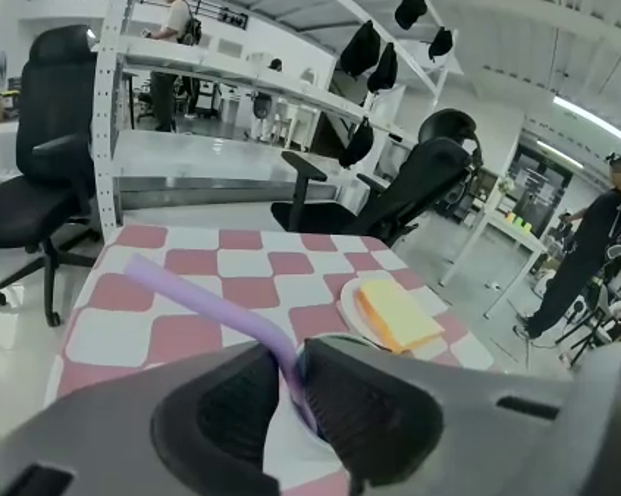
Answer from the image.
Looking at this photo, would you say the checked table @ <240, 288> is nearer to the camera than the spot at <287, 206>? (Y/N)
Y.

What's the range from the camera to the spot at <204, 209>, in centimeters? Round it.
Maybe 137 centimeters.

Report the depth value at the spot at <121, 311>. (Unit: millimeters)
I'd say 207 millimeters.

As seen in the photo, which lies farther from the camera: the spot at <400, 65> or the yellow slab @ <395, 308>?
Looks like the spot at <400, 65>.

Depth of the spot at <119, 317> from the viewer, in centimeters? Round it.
About 20 centimeters from the camera.

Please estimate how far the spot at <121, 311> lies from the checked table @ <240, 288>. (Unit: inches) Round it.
They're about 6 inches apart.

